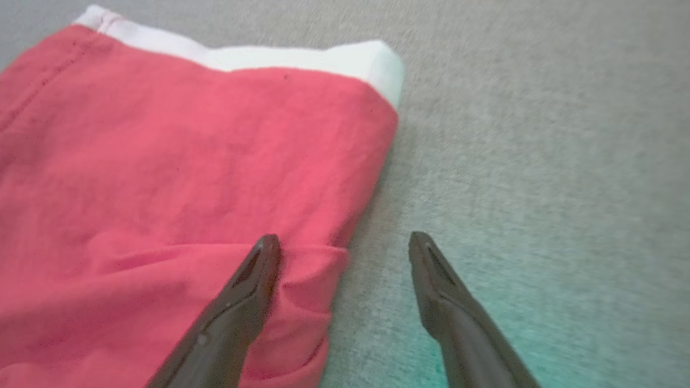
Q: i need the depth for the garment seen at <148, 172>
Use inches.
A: Roughly 4.8 in from the viewpoint.
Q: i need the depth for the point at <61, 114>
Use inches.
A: Roughly 5.0 in from the viewpoint.
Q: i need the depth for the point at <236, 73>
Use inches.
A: Roughly 5.6 in from the viewpoint.
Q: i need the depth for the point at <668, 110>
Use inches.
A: Roughly 4.7 in from the viewpoint.
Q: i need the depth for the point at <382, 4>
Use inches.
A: Roughly 6.9 in from the viewpoint.
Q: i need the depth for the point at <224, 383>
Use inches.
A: Roughly 2.4 in from the viewpoint.
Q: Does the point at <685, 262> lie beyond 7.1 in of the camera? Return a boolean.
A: False
